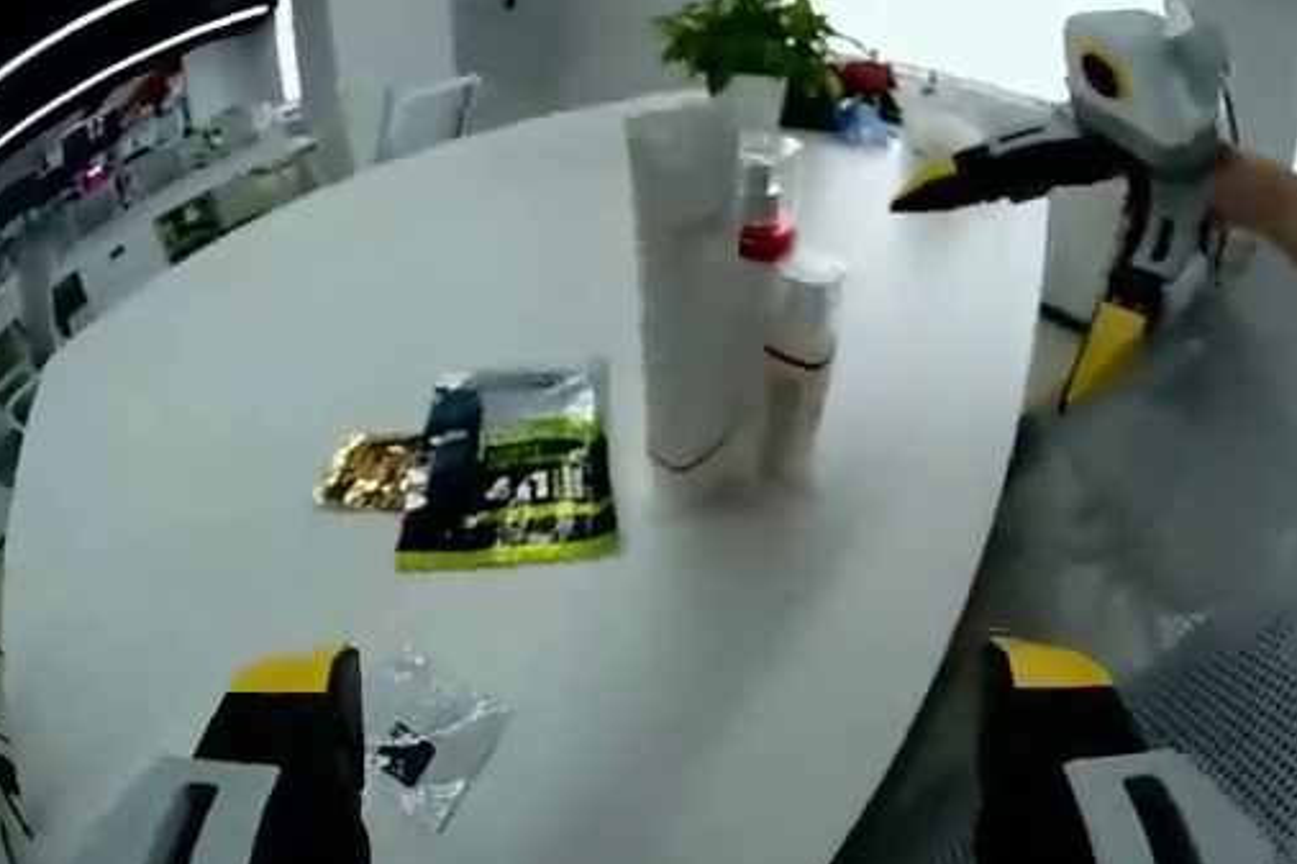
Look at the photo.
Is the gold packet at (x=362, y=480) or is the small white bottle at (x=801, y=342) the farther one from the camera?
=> The gold packet is deeper.
